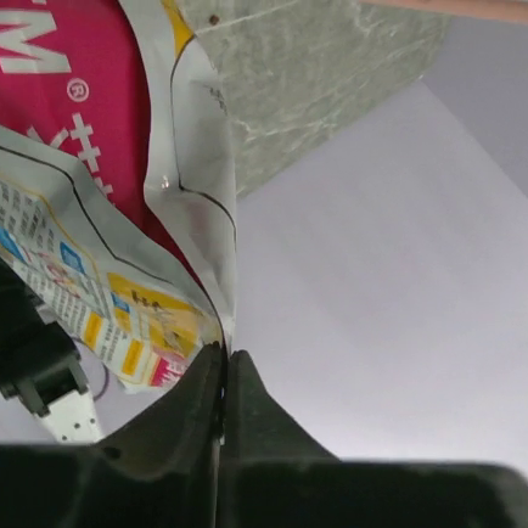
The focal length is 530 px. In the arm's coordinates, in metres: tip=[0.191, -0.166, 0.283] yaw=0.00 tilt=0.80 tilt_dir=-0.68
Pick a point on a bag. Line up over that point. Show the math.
Bag: pixel (56, 104)
Where the gripper would land: (111, 204)
Offset right in the image ≈ 0.005 m (as if seen from straight overhead; perspective puts the point's pixel left of the landing spot)
Offset up in the image ≈ 0.012 m
Image right, in the arm's axes = (cos(yaw), sin(yaw)) = (cos(0.00), sin(0.00)) = (1.000, 0.000)
Image up, in the arm's axes = (-sin(yaw), cos(yaw)) = (0.000, 1.000)
Move = offset right × image right + offset up × image up = 0.005 × (1.000, 0.000) + 0.012 × (0.000, 1.000) = (0.005, 0.012) m
Goal = tip + move = (0.191, -0.166) + (0.005, 0.012) = (0.196, -0.154) m
Distance to move = √(0.005² + 0.012²) = 0.013 m
Already lined up (within 0.02 m)? 0.013 < 0.02, so yes
